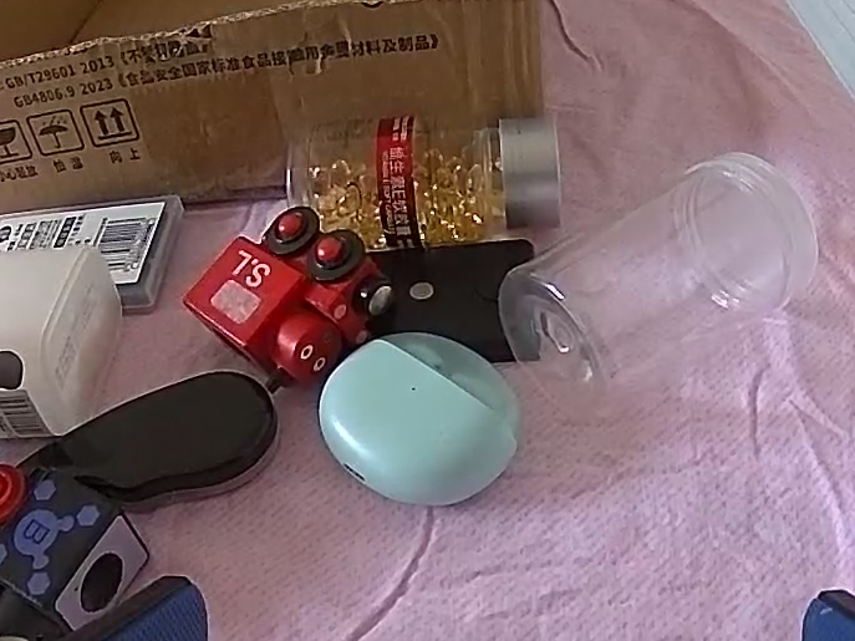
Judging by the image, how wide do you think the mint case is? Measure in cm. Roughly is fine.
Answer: 6 cm
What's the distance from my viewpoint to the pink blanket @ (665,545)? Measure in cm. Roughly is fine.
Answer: 25 cm
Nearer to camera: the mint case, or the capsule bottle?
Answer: the mint case
